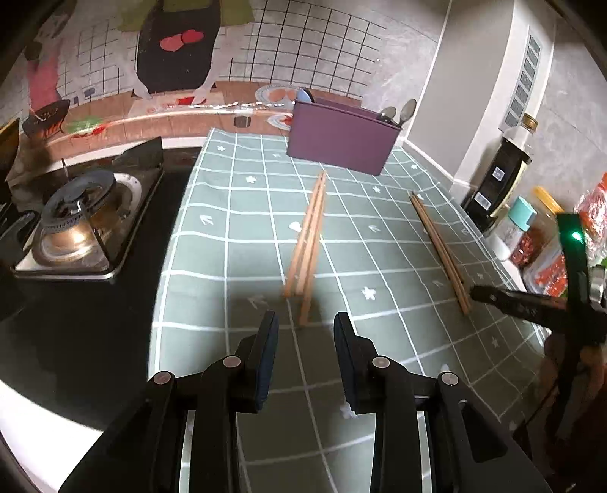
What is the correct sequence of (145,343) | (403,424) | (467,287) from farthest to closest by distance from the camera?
1. (467,287)
2. (145,343)
3. (403,424)

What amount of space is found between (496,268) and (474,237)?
0.069m

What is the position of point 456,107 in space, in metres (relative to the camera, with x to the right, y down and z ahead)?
(0.311, -0.304, 0.328)

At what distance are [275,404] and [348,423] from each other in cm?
5.1

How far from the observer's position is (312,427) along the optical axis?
4.80 inches

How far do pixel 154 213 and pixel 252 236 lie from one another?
0.390 feet

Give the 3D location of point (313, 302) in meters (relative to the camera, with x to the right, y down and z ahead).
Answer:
(0.007, 0.038, 0.192)

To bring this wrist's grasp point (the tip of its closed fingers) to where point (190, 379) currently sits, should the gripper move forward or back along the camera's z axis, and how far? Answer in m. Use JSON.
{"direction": "back", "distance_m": 0.061}

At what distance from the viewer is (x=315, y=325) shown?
17.6 cm

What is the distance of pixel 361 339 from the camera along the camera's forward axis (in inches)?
3.66

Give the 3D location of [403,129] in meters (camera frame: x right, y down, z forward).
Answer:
(0.248, -0.315, 0.484)

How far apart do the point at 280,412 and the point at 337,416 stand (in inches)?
1.52

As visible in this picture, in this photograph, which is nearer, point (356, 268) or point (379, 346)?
point (379, 346)

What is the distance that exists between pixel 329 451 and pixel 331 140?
40.4cm

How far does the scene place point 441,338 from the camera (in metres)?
0.187

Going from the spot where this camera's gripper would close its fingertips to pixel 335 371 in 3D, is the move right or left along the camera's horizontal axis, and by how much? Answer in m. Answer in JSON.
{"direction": "right", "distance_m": 0.022}

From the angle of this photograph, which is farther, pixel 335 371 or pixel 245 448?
pixel 335 371

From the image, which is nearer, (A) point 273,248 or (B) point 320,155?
(A) point 273,248

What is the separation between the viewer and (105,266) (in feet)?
0.492

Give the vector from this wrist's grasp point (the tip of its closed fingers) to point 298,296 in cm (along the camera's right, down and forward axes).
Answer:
(-0.5, -0.1, 6.1)

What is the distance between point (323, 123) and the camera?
334 millimetres

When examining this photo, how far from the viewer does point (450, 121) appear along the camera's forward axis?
35.5 centimetres

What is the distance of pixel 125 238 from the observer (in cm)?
17.8

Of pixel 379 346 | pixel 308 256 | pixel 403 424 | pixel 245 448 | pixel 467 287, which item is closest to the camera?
pixel 403 424

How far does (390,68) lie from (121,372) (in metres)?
0.633

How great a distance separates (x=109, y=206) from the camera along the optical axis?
191 millimetres

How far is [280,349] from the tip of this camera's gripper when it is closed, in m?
0.045
